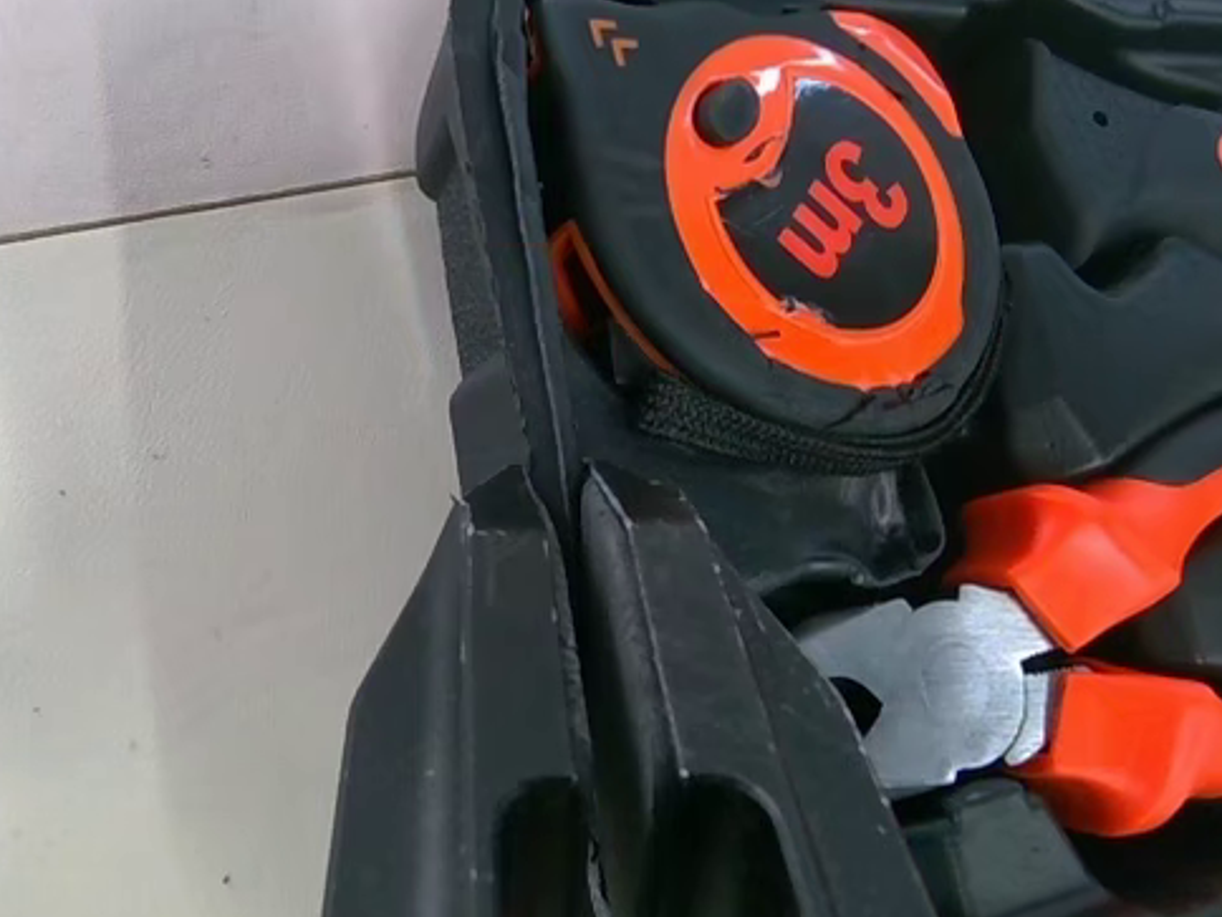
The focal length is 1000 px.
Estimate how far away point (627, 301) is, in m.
0.098
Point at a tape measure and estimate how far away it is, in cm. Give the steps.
Pixel: (776, 210)
Endpoints: (768, 18), (768, 453)
Apparent size = 453 - 18 = 435 px
Actual size: about 4.9 cm
Depth = focal length * actual size / apparent size = 1000 * 4.9 / 435 = 11.3 cm
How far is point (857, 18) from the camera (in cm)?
11.7
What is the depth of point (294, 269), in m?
0.130
